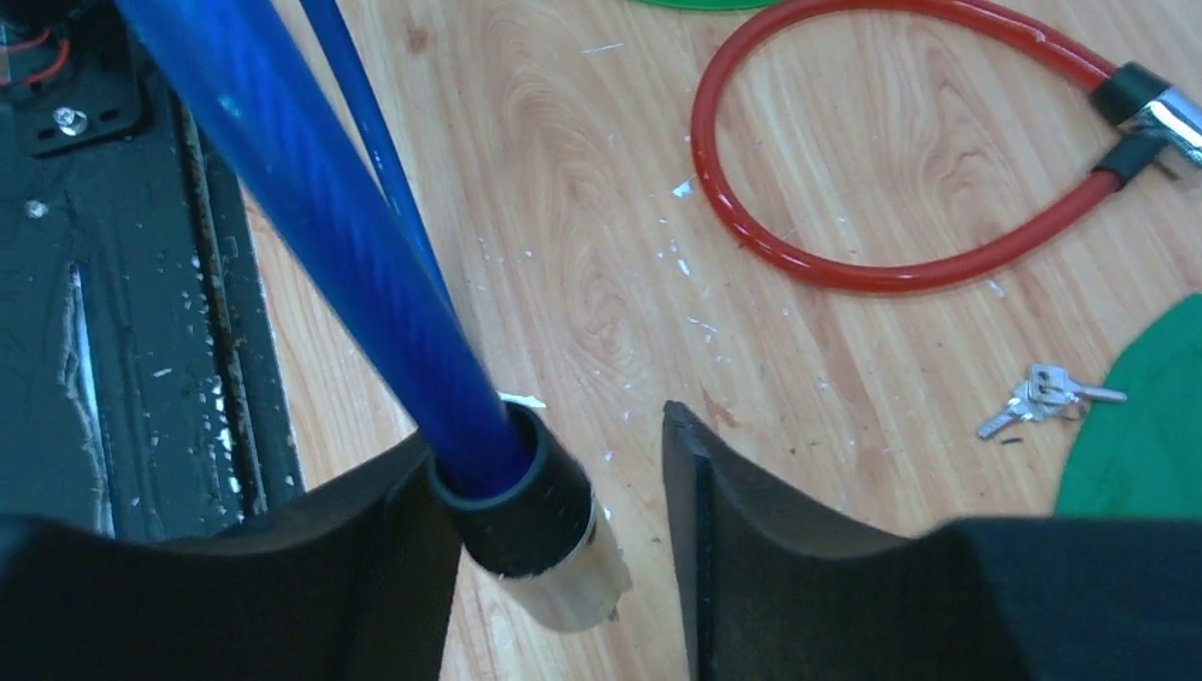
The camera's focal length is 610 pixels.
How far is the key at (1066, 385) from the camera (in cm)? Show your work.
True span ~ 4.0 cm
Edges: (1028, 382), (1117, 390)
Span in the image = sqrt((1117 - 1028)**2 + (390 - 382)**2) = 89 px
Distance from the camera = focal length * true span / span in the image = 610 * 4.0 / 89 = 27.4 cm
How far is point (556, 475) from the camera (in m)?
0.090
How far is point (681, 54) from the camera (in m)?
0.331
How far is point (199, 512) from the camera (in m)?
0.297
